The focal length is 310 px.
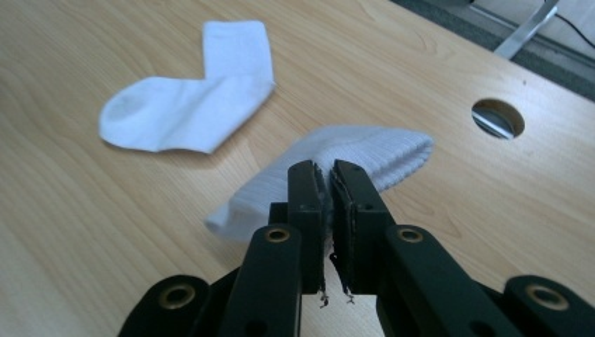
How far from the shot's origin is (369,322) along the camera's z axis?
0.681 feet

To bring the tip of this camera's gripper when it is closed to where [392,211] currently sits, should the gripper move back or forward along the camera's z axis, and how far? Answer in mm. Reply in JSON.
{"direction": "forward", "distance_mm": 134}

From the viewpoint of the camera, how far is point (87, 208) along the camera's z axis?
0.795 ft

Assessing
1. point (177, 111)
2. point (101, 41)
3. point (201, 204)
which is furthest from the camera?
point (101, 41)

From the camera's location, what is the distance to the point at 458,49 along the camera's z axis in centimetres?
33.7

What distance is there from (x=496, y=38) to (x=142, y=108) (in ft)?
5.012

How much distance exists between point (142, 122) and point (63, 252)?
0.120 metres

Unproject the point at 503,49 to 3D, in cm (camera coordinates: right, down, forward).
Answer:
(81.4, -46.7, 119.6)

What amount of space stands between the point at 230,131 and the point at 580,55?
5.349ft

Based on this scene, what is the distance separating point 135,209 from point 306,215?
0.705 ft

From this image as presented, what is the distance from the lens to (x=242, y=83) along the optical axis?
11.07 inches

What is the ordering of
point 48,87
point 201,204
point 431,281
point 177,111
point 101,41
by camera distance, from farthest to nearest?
point 101,41 → point 48,87 → point 177,111 → point 201,204 → point 431,281

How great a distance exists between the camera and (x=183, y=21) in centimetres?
35.1

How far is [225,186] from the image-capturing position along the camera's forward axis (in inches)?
10.00

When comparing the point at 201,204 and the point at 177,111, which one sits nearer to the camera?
the point at 201,204

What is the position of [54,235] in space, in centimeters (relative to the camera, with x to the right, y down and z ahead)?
(-18.6, 5.1, 23.2)

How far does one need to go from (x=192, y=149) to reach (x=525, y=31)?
149.9 cm

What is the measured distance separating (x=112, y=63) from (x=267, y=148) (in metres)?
0.195

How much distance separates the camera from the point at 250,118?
28.7cm

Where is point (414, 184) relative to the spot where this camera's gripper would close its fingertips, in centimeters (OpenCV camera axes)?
(9.1, 0.7, 14.5)

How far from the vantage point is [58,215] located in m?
0.239

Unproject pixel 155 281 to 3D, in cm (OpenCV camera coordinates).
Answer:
(-10.2, 8.1, 21.8)

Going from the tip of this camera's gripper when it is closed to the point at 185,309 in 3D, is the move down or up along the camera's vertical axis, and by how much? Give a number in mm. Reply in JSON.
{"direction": "down", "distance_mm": 18}

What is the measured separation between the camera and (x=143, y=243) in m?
0.230

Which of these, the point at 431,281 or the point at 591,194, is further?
the point at 591,194

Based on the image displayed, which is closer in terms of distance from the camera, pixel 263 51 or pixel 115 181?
pixel 115 181

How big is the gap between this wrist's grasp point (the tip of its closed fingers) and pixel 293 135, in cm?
17.1
